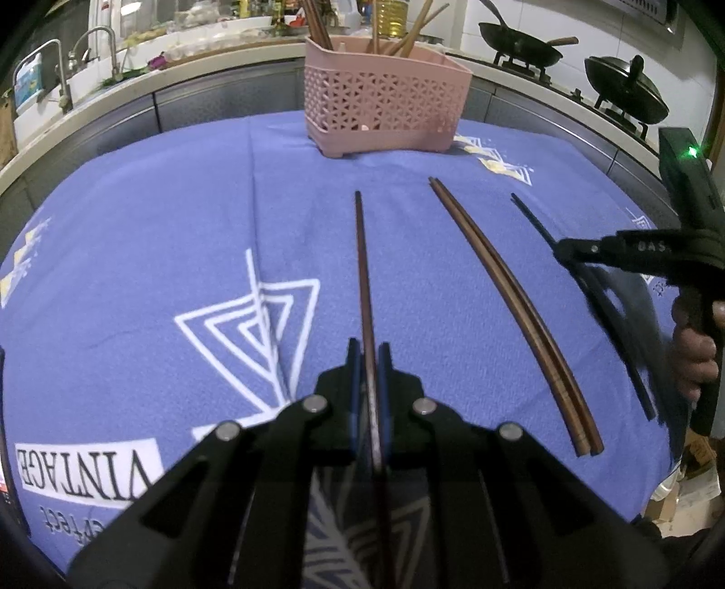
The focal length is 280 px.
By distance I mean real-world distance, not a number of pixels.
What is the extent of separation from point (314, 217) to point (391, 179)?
8.4cm

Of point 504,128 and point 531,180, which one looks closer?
point 531,180

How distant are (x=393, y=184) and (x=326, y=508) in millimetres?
225

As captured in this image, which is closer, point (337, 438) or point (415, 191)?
point (337, 438)

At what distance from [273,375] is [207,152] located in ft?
0.846

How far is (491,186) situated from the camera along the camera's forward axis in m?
0.249

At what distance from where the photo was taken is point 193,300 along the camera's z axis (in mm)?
133

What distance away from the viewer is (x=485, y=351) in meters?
0.138

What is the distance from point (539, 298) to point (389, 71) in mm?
222

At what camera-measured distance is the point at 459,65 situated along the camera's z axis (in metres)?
0.228

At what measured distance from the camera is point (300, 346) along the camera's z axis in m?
0.127

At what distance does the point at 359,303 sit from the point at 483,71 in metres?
0.798

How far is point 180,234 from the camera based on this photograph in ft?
0.529

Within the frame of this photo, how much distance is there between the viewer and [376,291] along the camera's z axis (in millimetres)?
153

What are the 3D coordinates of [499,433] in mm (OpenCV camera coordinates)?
(36, 40, 63)

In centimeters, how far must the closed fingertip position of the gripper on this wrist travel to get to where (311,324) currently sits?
3.2

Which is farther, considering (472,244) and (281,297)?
(472,244)

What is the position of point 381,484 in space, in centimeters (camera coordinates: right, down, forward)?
(0.6, 8.0, 9.3)

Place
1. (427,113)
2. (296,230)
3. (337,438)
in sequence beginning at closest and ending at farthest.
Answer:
(337,438), (296,230), (427,113)

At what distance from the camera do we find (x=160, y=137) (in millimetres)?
300

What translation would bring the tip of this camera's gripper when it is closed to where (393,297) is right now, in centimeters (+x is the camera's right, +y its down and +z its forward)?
(1.5, -2.9, 2.2)

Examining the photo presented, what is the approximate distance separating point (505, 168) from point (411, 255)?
0.722 ft

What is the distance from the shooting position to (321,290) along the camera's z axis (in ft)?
0.487

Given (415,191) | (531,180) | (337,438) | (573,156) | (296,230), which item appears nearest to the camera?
(337,438)

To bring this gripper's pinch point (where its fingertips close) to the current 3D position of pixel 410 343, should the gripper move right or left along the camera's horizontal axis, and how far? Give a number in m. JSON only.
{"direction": "right", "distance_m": 0.022}

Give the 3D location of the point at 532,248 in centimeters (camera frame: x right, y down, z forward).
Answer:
(13.3, -3.1, 19.7)

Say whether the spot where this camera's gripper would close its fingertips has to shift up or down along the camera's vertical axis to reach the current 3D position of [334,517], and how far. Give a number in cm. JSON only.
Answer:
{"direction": "down", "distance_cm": 5.7}
